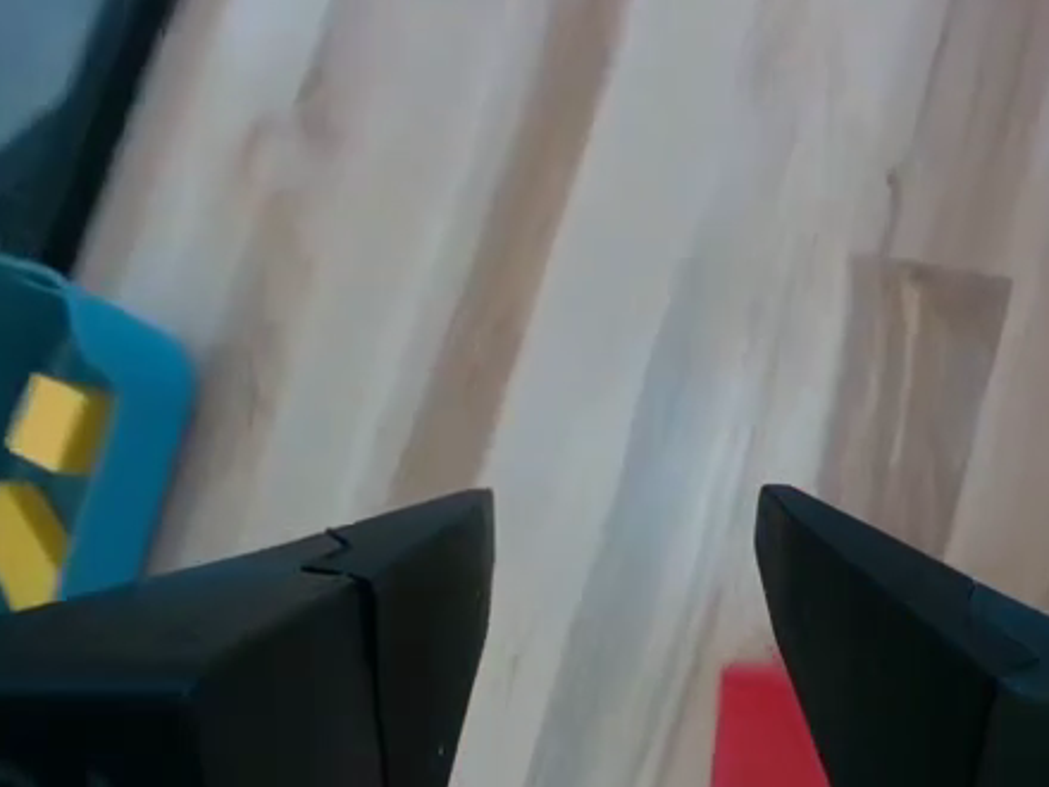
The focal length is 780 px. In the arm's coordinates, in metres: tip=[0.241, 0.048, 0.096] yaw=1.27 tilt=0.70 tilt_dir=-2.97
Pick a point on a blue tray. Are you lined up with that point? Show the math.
Blue tray: pixel (1, 323)
Going straight down, the gripper lands at: (738, 557)
Offset right in the image ~ -0.279 m
Offset up in the image ~ 0.095 m
Image right, in the arm's axes = (cos(yaw), sin(yaw)) = (cos(1.27), sin(1.27)) = (0.296, 0.955)
Image up, in the arm's axes = (-sin(yaw), cos(yaw)) = (-0.955, 0.296)
Move = offset right * image right + offset up * image up = -0.279 * (0.296, 0.955) + 0.095 * (-0.955, 0.296) = (-0.173, -0.238) m
Goal = tip + move = (0.241, 0.048) + (-0.173, -0.238) = (0.068, -0.190) m
Distance to move = sqrt((-0.173)**2 + (-0.238)**2) = 0.294 m
Lined up (within 0.02 m)? 0.294 >= 0.02, so no
